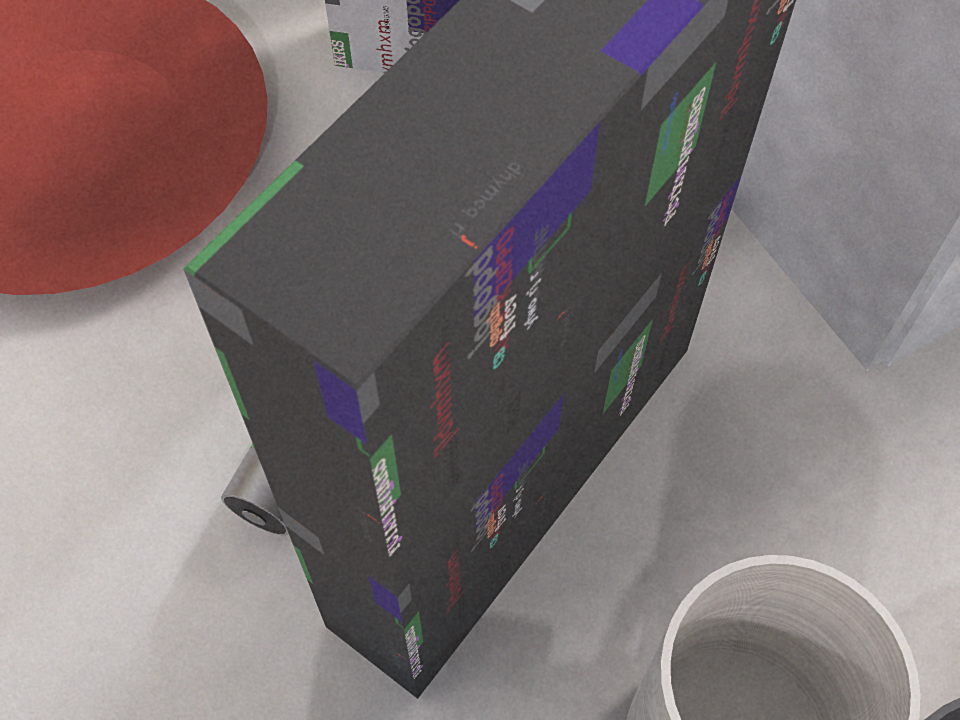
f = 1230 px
### The box at pixel (480, 292) or point (196, 111): which one is nearer the camera? Tell me briefly.
That would be the box at pixel (480, 292).

### Please tell me the depth of point (422, 474) as seen from the camera. Tell me briefly.
The camera is 12.9 inches from point (422, 474).

### Pick the farther one: point (705, 569) or point (653, 16). Tell me briefly.
Point (705, 569) sits farther back.

### Find the distance between point (214, 39) and the camera. Tell me briefly.
Maybe 25.6 inches.

### How far does point (314, 442) lie from the point of view of this shot? Tell me briefly.
I'd estimate 12.1 inches.

### Camera-to-point (588, 417) range? Tell me briefly.
It's roughly 18.6 inches from the lens.

### So how far is point (653, 16) from the box at pixel (480, 292)? Tell me briefly.
Around 3.3 inches.

